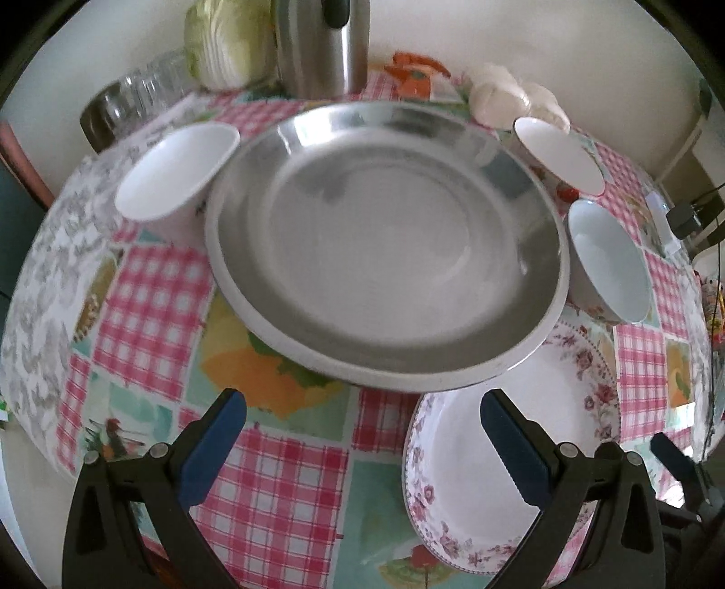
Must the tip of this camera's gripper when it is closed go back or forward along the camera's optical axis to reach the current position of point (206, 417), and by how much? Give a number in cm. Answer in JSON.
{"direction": "back", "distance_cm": 5.3}

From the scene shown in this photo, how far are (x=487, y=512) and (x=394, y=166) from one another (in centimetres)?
26.5

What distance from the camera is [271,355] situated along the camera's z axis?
6.89 inches

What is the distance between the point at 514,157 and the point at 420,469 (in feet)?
0.777

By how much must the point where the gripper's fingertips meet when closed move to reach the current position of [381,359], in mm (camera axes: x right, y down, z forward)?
(10, -12, 3)

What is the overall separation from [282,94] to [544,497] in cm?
46.5

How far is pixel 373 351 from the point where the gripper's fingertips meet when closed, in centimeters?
2.0

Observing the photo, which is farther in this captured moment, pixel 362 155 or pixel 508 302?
pixel 362 155

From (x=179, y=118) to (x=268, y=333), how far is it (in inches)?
16.97

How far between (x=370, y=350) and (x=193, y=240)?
0.543ft

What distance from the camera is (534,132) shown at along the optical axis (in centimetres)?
20.9

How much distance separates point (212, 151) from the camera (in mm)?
189

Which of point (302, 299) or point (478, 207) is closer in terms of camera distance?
point (302, 299)

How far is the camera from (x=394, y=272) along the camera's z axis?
0.170 meters

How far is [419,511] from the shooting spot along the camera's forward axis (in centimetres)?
12.4

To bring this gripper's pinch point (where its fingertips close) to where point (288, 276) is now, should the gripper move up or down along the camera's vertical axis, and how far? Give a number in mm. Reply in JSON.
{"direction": "up", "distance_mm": 56}

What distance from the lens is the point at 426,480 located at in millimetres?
141

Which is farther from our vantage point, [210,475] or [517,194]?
[517,194]

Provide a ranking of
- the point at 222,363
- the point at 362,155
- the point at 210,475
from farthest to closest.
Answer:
1. the point at 362,155
2. the point at 222,363
3. the point at 210,475

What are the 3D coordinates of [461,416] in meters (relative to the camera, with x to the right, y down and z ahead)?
(0.063, 0.066, 0.159)

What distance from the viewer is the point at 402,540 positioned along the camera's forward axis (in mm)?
133

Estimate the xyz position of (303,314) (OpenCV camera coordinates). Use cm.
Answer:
(-3.1, 0.1, 15.0)

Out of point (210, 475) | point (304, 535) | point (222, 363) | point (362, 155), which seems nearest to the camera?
point (210, 475)

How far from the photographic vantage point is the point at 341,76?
26.1cm

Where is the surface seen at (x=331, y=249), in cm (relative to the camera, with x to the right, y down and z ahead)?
(-1.9, -3.9, 17.1)

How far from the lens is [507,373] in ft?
0.550

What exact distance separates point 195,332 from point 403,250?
0.158 metres
